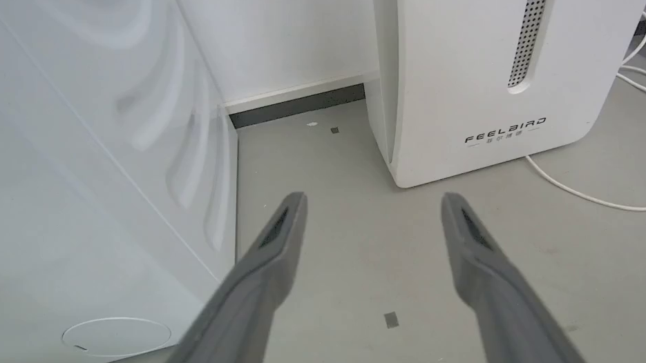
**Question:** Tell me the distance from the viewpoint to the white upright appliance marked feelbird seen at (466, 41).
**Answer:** 39.4cm

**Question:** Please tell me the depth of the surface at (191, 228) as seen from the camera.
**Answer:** 43.8cm

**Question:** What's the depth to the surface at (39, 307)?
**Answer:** 35.8cm

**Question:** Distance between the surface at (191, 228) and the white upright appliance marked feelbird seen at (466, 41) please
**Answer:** 40.7cm

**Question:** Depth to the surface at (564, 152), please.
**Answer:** 58.6cm

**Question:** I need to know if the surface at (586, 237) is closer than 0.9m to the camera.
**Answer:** Yes

